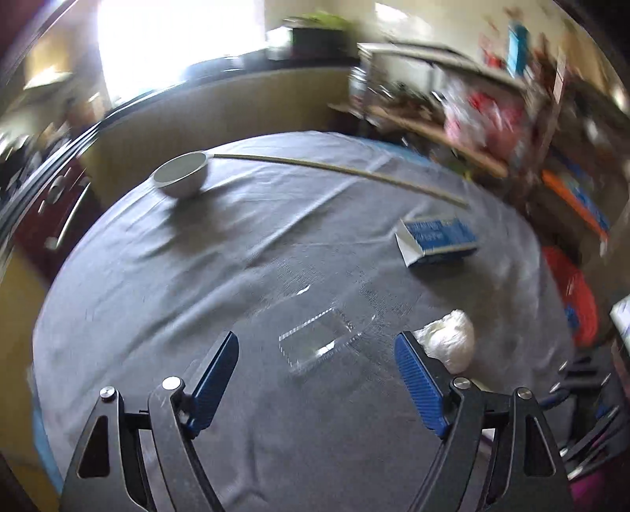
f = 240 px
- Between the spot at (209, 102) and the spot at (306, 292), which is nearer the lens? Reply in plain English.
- I'd say the spot at (306, 292).
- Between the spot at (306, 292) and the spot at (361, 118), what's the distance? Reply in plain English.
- I get 95.1cm.
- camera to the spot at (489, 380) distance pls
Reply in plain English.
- 17.0cm.
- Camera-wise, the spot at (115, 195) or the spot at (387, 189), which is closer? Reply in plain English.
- The spot at (387, 189) sits closer.
